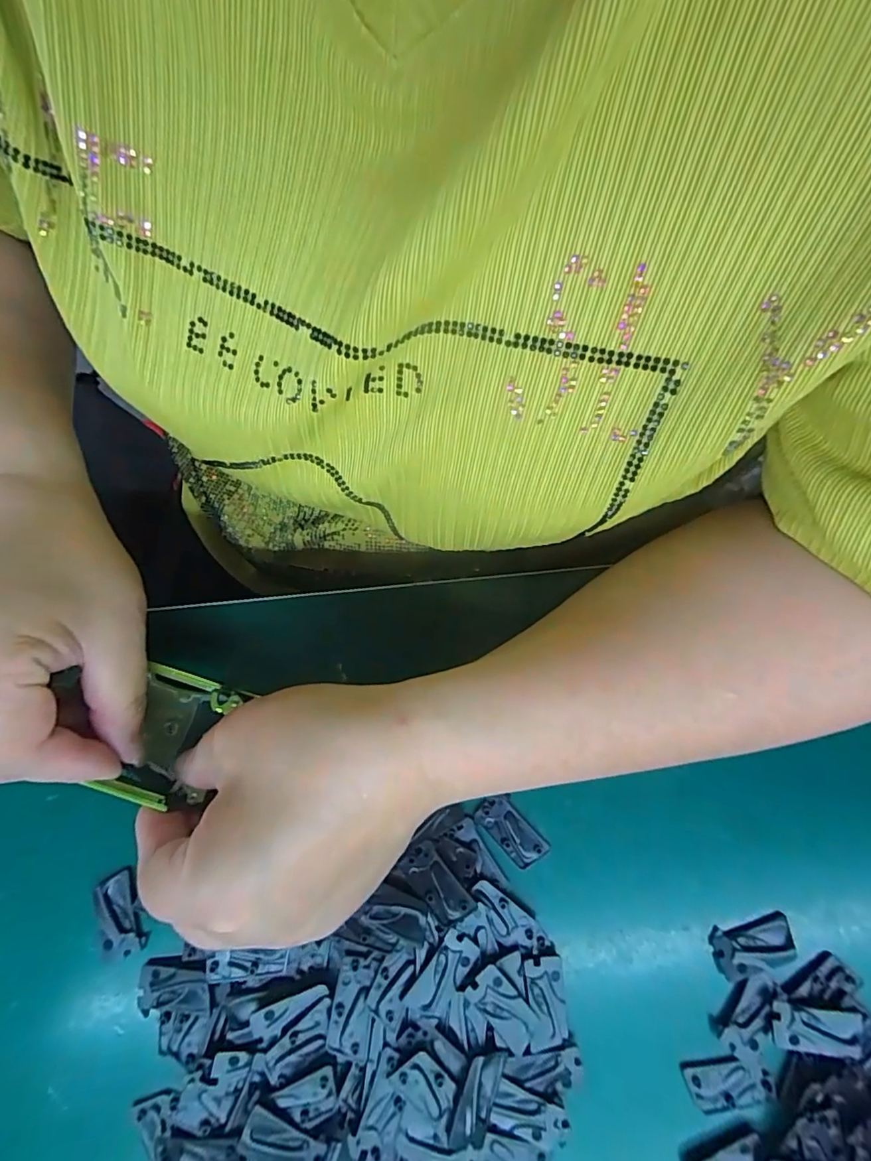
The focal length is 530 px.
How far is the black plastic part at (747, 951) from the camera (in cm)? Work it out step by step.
Endpoints: (712, 957), (792, 933)
Actual size ≈ 3.6 cm
Apparent size = √((792 - 712)² + (957 - 933)²) = 84 px
Distance from the camera = focal length × actual size / apparent size = 530 × 3.6 / 84 = 22.7 cm
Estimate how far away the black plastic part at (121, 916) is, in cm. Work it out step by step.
Endpoints: (110, 874), (129, 954)
Actual size ≈ 3.6 cm
Apparent size = √((129 - 110)² + (954 - 874)²) = 82 px
Distance from the camera = focal length × actual size / apparent size = 530 × 3.6 / 82 = 23.3 cm
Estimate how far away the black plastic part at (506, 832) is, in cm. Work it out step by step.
Endpoints: (482, 800), (537, 861)
Actual size ≈ 3.7 cm
Apparent size = √((537 - 482)² + (861 - 800)²) = 82 px
Distance from the camera = focal length × actual size / apparent size = 530 × 3.7 / 82 = 23.9 cm
